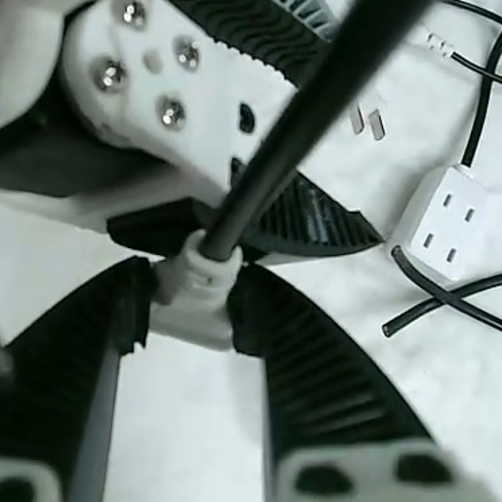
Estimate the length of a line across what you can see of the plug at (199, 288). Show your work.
Actual span ~ 1.6 cm
Opposite edges: (159, 283), (230, 292)
Span in pixels = sqrt((230 - 159)**2 + (292 - 283)**2) = 72 px
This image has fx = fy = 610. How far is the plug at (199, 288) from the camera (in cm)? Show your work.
Depth = focal length * actual span / span in pixels = 610 * 1.6 / 72 = 13.6 cm
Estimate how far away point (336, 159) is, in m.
0.30
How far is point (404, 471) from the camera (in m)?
0.08
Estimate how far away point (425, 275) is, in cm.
27.3
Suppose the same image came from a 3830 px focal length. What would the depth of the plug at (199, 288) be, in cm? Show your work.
Depth = focal length * actual span / span in pixels = 3830 * 1.6 / 72 = 85.1 cm
